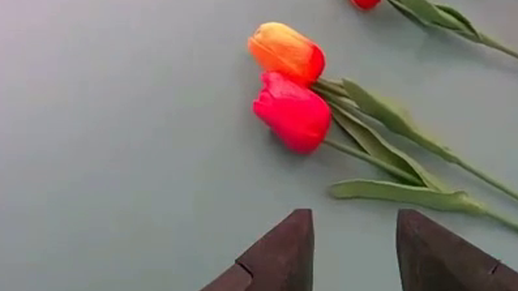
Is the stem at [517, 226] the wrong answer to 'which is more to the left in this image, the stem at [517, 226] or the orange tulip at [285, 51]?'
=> Yes
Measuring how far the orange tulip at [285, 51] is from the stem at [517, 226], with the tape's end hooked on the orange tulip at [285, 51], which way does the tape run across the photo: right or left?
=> Right
